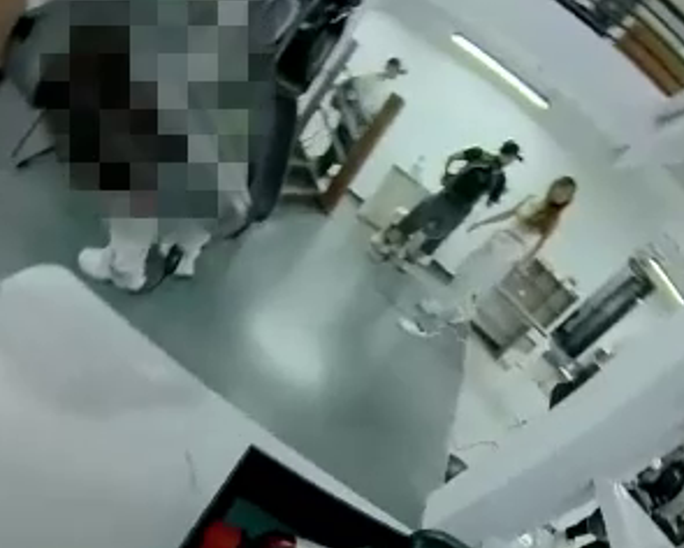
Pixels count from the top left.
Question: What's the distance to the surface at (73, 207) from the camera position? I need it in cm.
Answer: 159 centimetres

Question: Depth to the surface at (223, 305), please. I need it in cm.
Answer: 164 centimetres

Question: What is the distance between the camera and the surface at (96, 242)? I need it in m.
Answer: 1.49 metres

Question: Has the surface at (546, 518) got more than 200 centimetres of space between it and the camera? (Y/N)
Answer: N

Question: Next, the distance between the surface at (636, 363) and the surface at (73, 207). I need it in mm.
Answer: 2361 millimetres

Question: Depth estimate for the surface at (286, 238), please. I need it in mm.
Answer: 2667 millimetres

